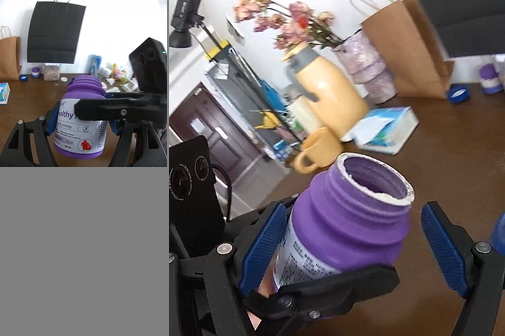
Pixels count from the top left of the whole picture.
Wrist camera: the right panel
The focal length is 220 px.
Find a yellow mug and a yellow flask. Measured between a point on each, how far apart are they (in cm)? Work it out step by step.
Yellow mug: at (318, 152), depth ~ 59.1 cm
Yellow flask: at (325, 95), depth ~ 56.6 cm
Difference in the image plane ~ 15.3 cm
Depth difference = 59.1 - 56.6 = 2.5 cm
Straight-line distance = sqrt(difference in the image plane**2 + depth difference**2) = sqrt(15.3**2 + 2.5**2) = 15.5 cm
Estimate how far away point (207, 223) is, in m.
0.123
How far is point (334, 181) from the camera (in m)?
0.083
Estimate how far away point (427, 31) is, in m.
0.442
